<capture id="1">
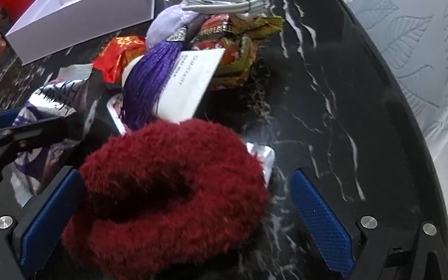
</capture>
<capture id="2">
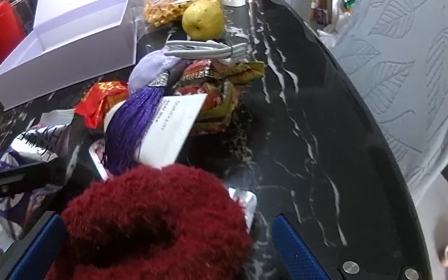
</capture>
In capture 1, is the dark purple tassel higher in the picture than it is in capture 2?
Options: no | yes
yes

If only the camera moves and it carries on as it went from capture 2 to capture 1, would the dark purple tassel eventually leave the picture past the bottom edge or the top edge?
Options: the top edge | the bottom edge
the top edge

